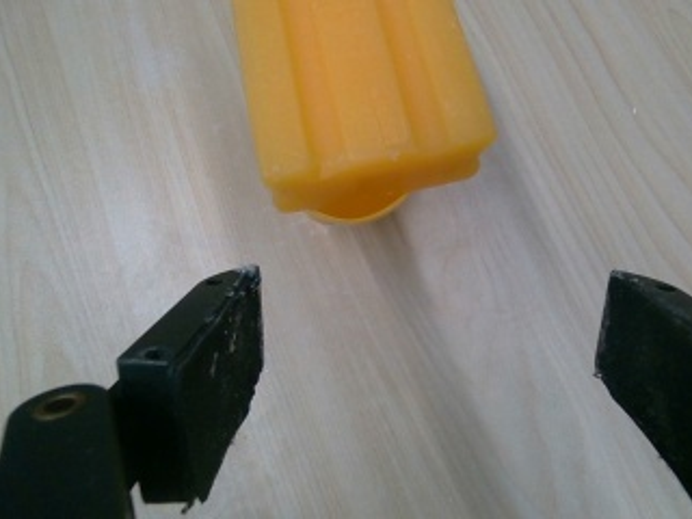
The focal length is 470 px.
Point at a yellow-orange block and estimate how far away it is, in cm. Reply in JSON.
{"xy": [373, 130], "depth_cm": 13.8}
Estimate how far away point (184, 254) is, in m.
0.216
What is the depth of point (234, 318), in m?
0.083
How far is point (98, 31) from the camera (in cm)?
24.5
